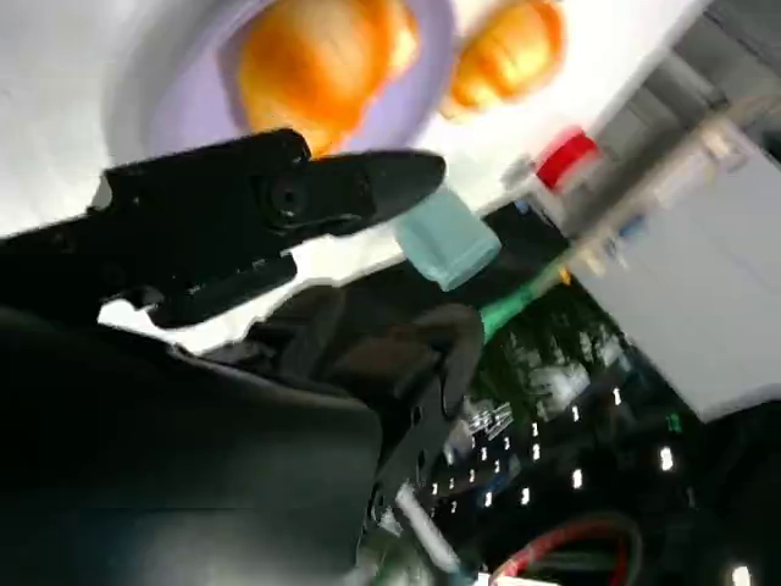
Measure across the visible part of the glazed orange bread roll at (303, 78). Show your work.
Real size: about 7.4 cm
Edges: (238, 78), (389, 78)
Size in pixels = 389 - 238 = 151 px
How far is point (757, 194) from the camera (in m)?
1.69
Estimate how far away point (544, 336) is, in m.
4.02
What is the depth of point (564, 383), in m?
4.15
